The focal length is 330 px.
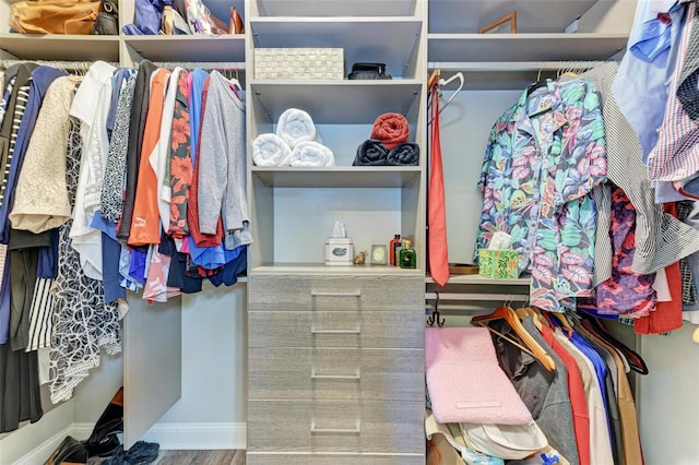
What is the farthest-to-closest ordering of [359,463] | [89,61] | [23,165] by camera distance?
1. [89,61]
2. [359,463]
3. [23,165]

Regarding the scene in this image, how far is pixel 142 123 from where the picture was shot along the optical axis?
1.10 m

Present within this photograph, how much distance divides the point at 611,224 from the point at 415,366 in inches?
31.3

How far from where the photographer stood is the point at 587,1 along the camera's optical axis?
1384 mm

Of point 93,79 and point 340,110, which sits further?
point 340,110

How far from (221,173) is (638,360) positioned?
1.61 meters

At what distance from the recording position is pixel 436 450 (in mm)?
1275

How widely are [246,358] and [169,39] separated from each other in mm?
1481

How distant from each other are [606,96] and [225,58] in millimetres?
1444

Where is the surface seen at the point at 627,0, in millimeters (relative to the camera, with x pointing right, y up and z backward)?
(1120, 935, -1344)

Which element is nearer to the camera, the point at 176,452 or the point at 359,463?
the point at 359,463

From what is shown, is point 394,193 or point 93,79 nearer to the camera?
point 93,79

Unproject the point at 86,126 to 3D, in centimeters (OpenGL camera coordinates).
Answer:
(-87, 35, -111)

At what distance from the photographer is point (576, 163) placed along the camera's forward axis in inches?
41.9

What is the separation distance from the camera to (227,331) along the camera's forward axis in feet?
5.72

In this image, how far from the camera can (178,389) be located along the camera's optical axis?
1699 mm

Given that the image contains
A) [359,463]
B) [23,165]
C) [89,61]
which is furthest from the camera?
[89,61]

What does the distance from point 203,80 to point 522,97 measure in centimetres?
123

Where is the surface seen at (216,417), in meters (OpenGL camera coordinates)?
(-0.69, -0.97, -1.74)

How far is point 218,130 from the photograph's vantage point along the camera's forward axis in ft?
3.70

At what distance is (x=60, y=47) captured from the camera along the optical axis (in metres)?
1.35

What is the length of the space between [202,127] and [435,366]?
1197 millimetres

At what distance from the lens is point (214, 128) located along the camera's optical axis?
1119mm
